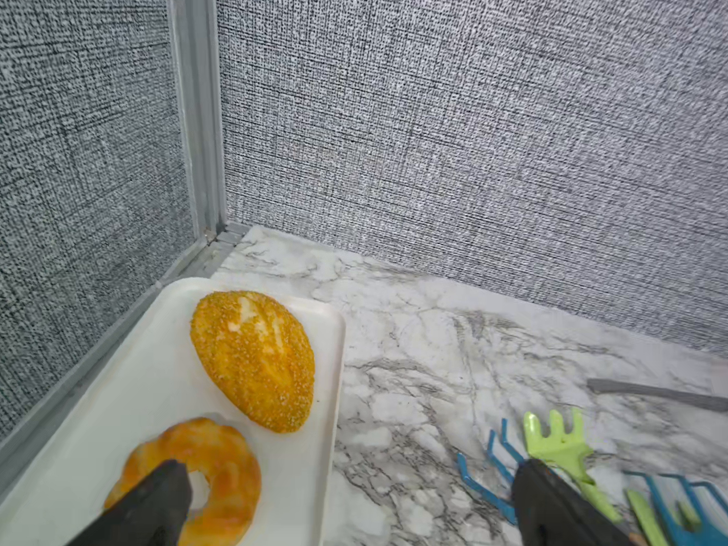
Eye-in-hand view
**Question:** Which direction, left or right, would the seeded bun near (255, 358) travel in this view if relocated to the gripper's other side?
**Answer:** right

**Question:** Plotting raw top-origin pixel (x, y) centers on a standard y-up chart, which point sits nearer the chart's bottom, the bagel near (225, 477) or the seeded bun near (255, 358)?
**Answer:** the seeded bun

